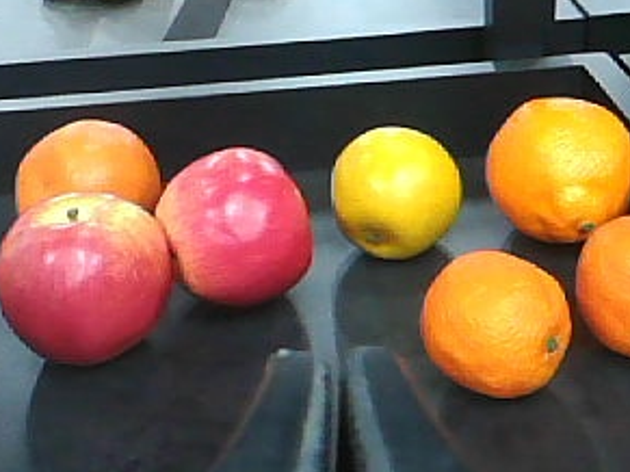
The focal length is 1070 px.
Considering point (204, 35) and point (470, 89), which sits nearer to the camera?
point (470, 89)

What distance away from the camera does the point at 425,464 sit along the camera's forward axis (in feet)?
0.305

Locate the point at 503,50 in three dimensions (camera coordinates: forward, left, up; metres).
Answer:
(0.828, -0.146, 0.143)

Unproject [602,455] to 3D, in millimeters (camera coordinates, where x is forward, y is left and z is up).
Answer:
(517, -136, -103)

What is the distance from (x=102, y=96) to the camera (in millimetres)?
811

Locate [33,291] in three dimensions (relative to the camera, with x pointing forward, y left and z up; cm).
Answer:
(57.9, 14.8, -2.9)

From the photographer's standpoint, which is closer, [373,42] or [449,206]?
[449,206]

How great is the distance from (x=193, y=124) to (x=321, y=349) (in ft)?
0.863

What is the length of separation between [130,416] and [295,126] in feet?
1.008

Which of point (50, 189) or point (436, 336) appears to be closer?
point (436, 336)

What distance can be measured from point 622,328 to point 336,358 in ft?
0.500

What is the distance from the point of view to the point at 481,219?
0.733m

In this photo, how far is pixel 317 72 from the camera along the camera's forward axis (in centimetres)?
90.4

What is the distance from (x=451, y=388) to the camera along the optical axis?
567 millimetres

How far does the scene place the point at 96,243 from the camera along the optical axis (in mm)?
582

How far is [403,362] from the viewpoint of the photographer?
23.33 inches

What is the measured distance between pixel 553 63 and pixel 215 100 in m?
0.253

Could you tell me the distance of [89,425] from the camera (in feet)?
1.862

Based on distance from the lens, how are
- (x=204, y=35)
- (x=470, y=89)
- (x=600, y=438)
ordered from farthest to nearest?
(x=204, y=35) > (x=470, y=89) > (x=600, y=438)

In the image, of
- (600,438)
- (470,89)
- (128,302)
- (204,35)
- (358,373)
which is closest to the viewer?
(358,373)

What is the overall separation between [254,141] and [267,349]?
243mm

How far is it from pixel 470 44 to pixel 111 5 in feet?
1.728

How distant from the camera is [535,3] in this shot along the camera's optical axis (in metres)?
0.809
